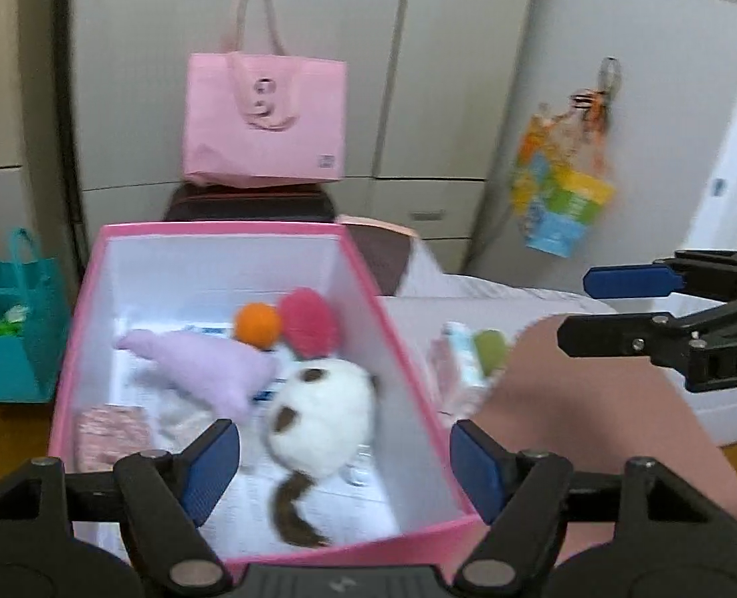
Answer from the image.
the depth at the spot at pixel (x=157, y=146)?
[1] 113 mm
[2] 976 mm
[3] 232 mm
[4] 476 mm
2
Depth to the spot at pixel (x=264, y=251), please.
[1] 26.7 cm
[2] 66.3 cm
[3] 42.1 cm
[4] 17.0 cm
3
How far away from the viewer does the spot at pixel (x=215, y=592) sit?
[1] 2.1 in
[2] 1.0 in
1
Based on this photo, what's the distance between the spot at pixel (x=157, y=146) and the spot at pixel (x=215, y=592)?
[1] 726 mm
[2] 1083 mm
2
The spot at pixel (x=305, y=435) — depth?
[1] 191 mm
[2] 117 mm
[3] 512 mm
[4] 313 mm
4
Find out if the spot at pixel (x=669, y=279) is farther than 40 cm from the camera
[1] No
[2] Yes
1
